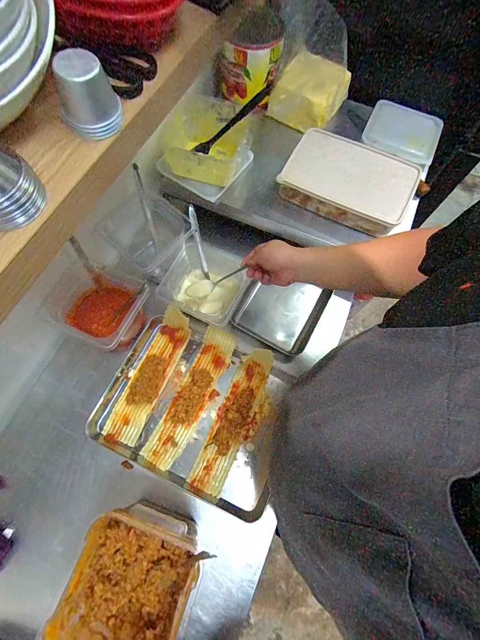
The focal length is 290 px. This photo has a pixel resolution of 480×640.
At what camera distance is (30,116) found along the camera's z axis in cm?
25.5

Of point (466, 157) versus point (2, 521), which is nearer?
point (2, 521)

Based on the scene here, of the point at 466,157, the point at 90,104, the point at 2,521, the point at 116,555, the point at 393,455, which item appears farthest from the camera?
the point at 466,157

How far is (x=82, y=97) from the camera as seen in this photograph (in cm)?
25.1

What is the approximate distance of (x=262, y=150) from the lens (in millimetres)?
738

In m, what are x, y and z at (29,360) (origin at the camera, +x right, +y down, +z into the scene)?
(-0.445, 0.085, 0.617)

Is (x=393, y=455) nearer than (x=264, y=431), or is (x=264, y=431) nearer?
(x=393, y=455)

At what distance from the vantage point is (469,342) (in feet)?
0.695

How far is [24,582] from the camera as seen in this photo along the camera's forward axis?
1.757 ft

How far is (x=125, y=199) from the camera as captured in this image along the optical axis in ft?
2.120

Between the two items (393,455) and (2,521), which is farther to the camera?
(2,521)

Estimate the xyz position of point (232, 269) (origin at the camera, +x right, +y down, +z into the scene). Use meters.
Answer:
(-0.018, -0.119, 0.695)

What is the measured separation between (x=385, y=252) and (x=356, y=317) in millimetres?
1117

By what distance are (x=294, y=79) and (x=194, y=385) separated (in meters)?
0.731

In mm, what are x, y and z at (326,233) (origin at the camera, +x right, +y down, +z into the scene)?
(206, -206, 694)

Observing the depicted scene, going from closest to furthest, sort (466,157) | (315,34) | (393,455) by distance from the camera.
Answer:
1. (393,455)
2. (315,34)
3. (466,157)

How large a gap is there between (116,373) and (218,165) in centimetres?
50.4

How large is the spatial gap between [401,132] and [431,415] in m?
0.906

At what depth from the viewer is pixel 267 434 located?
0.637 metres

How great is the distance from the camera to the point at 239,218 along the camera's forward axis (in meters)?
0.716

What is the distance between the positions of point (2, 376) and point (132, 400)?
27.3cm

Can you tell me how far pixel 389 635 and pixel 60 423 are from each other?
647 millimetres

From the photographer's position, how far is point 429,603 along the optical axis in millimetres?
184
